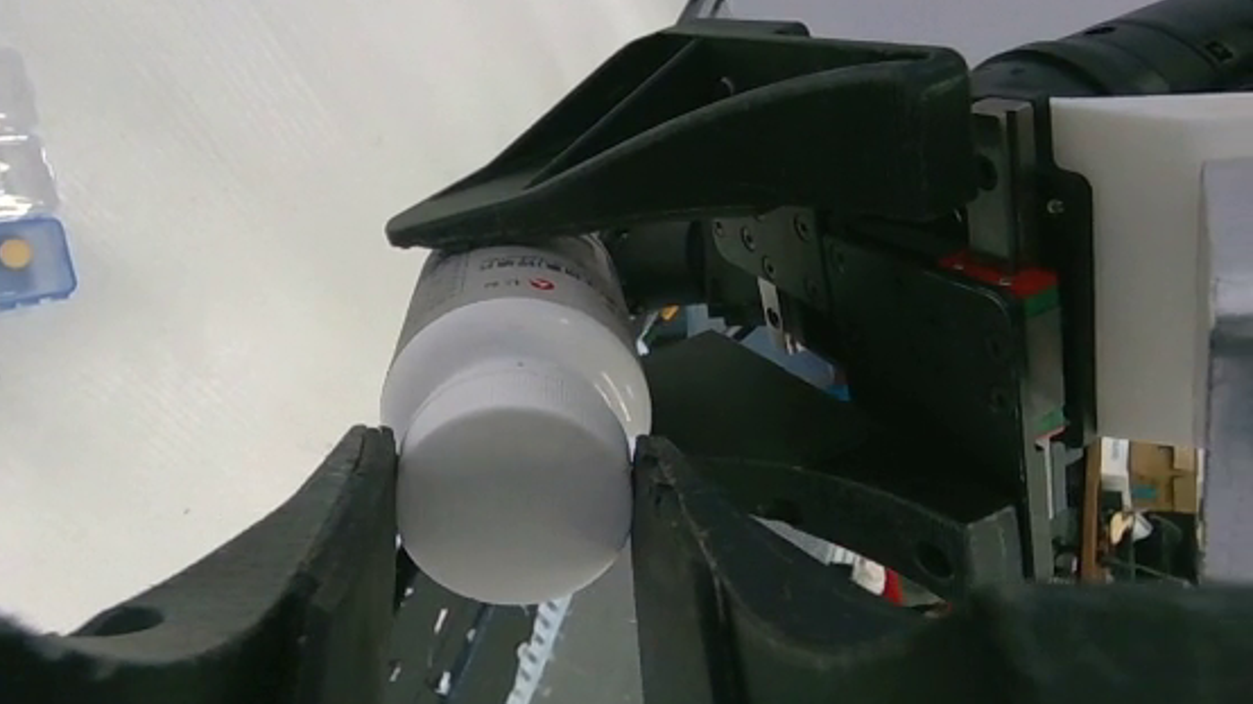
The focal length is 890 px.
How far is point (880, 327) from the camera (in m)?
0.170
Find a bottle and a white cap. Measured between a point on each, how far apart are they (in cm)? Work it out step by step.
Bottle: at (514, 397), depth: about 13.6 cm
White cap: at (514, 483), depth: about 14.1 cm
Gap across the image: about 1.4 cm
Depth gap = 14.1 - 13.6 = 0.5 cm
Distance = sqrt(gap across the image^2 + depth gap^2) = sqrt(1.4^2 + 0.5^2) = 1.5 cm
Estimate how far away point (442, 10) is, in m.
0.499
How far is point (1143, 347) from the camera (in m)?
0.133
